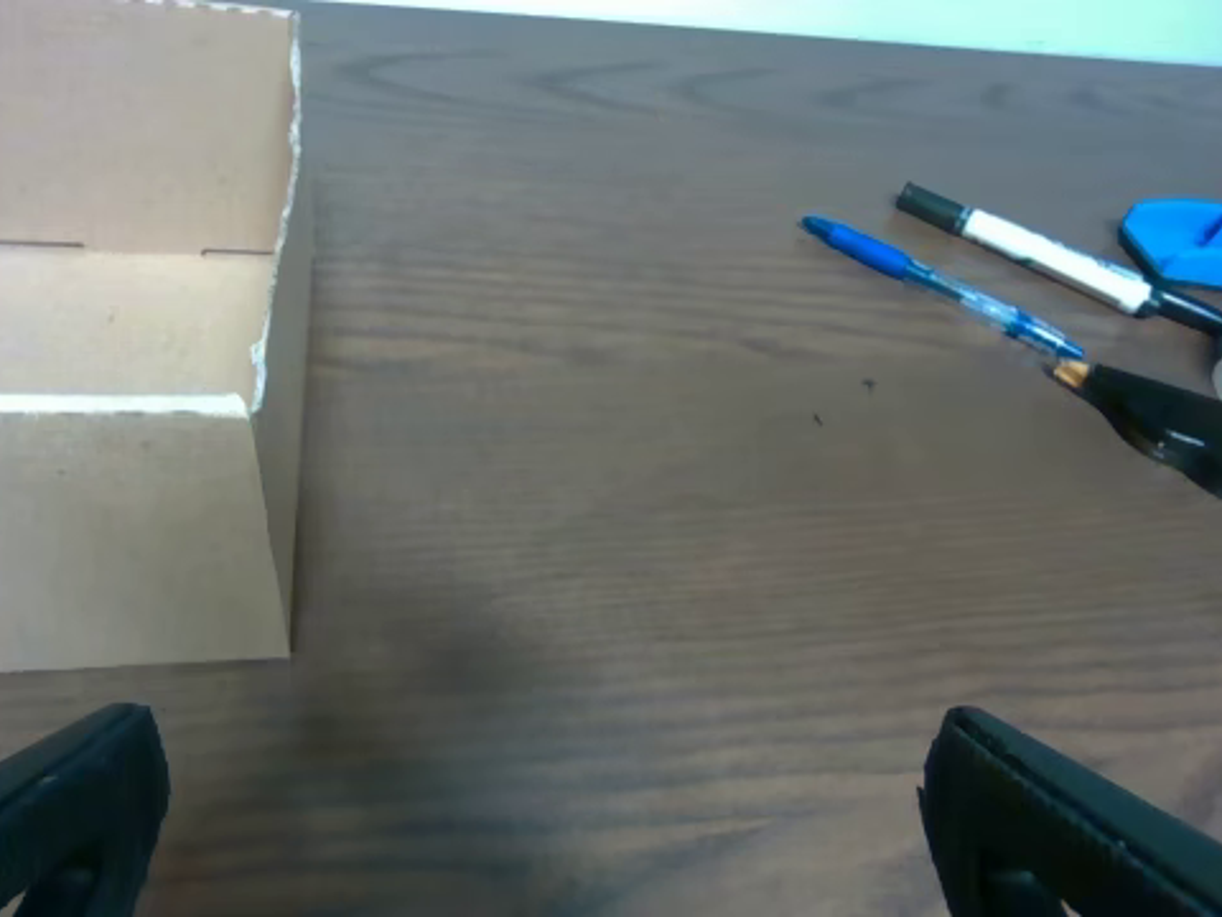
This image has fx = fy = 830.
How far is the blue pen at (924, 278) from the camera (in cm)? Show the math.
Real span ≈ 14.3 cm
Endpoints: (806, 219), (1084, 358)
Span in the image = √((1084 − 806)² + (358 − 219)²) = 311 px
Depth = focal length × real span / span in the image = 830 × 14.3 / 311 = 38.2 cm
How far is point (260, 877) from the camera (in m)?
0.19
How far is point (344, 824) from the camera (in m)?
0.20
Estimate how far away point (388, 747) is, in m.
0.22
